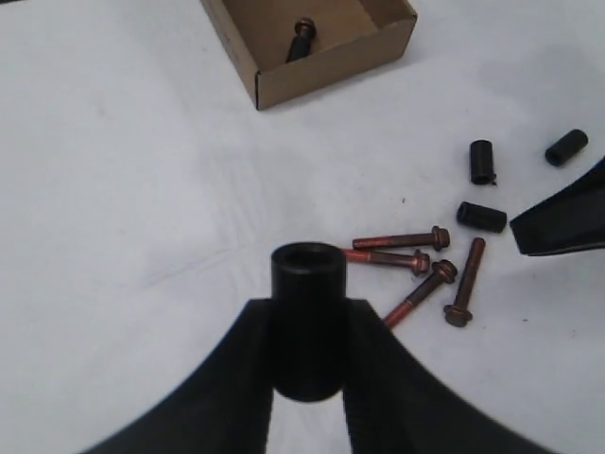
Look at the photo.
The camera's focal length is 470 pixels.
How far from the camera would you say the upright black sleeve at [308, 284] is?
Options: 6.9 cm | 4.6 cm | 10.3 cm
10.3 cm
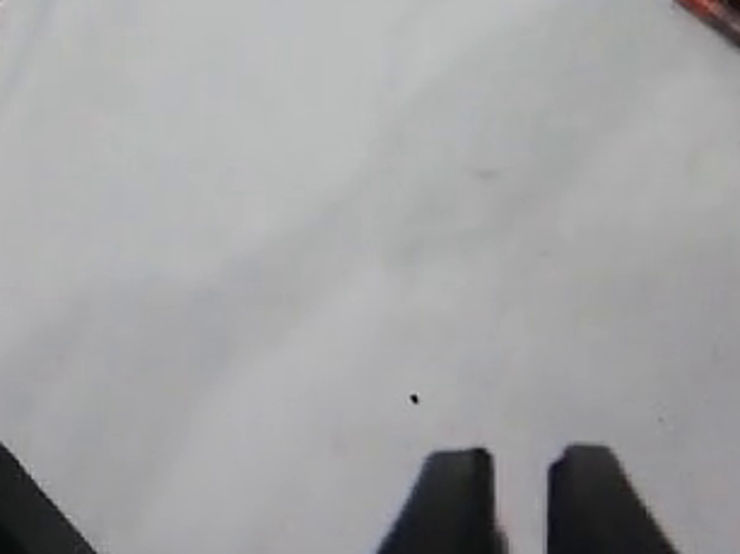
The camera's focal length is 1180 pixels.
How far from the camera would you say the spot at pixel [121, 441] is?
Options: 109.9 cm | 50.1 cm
50.1 cm
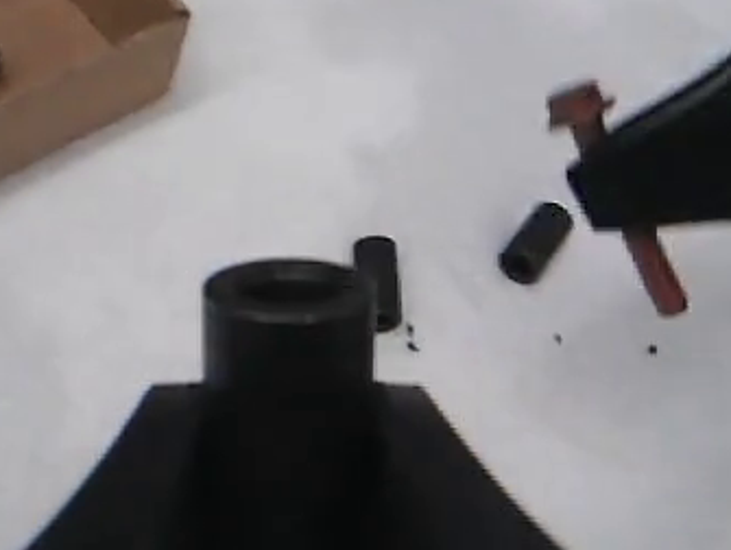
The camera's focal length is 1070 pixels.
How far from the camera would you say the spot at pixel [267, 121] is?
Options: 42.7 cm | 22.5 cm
42.7 cm
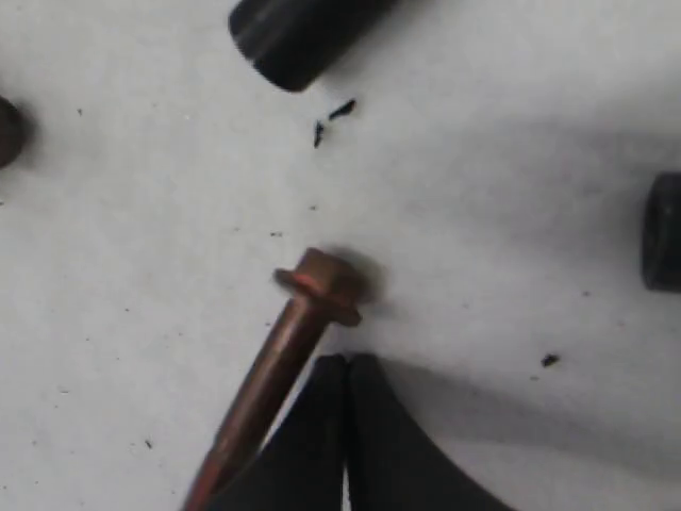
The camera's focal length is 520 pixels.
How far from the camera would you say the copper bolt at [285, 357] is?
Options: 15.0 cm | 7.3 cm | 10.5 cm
10.5 cm
